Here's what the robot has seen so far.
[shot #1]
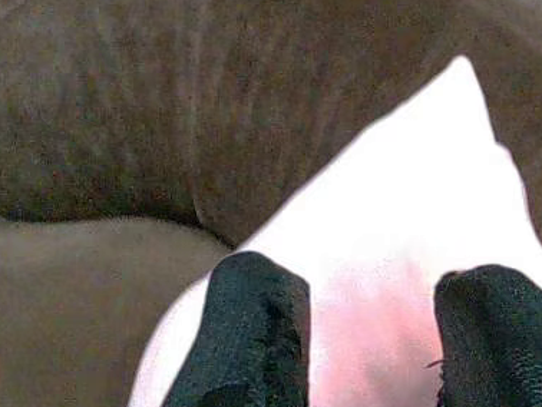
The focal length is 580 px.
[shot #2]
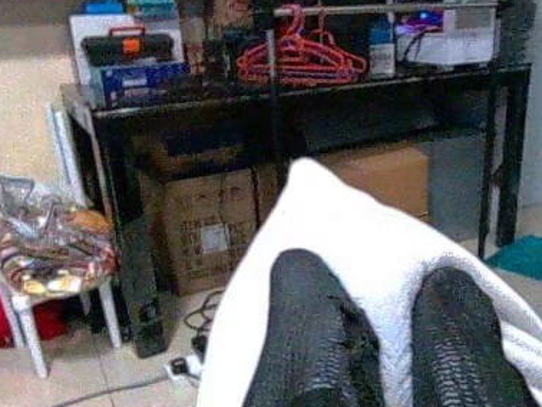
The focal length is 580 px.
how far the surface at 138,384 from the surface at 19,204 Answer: About 54.1cm, straight-line.
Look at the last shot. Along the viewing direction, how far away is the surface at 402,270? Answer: The surface at 402,270 sits about 8.8cm away.
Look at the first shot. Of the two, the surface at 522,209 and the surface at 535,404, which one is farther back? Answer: My answer is the surface at 522,209.
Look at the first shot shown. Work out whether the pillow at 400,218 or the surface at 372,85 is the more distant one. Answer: Looks like the surface at 372,85.
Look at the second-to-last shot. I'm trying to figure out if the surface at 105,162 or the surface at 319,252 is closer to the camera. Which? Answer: The surface at 319,252, by the look of it.
